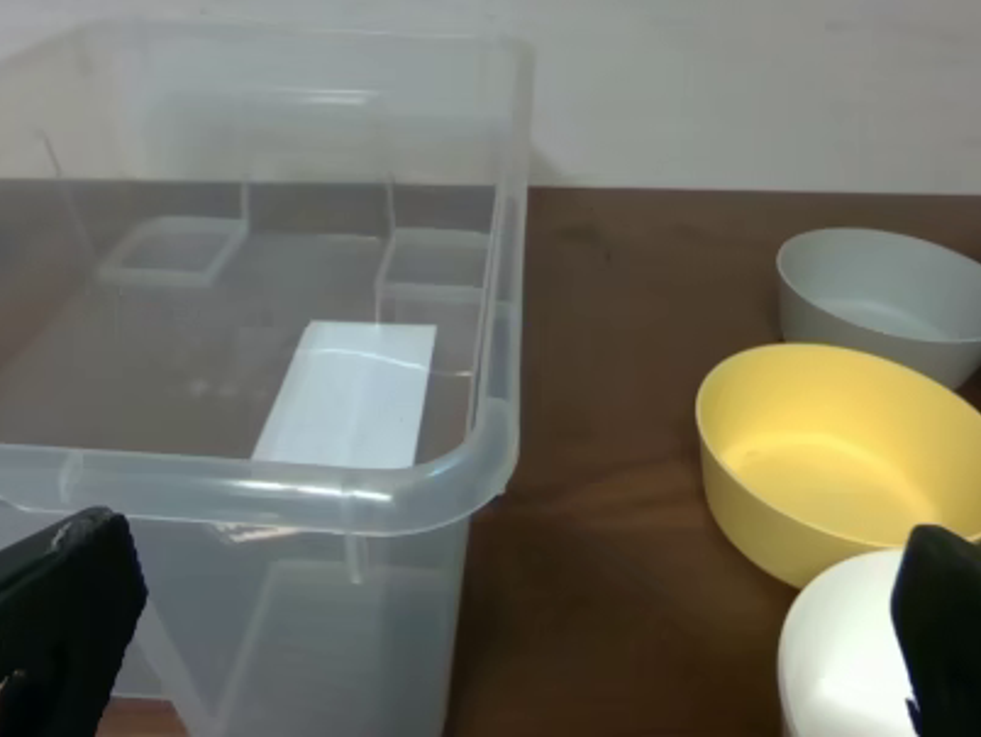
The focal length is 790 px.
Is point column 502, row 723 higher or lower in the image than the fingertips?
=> Lower.
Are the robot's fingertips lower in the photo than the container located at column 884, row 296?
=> Yes.
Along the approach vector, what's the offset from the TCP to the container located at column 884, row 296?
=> 363 mm.
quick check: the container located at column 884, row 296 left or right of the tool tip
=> Right.
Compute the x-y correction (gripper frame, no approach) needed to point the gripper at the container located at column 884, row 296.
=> Right by 226 mm and down by 128 mm.
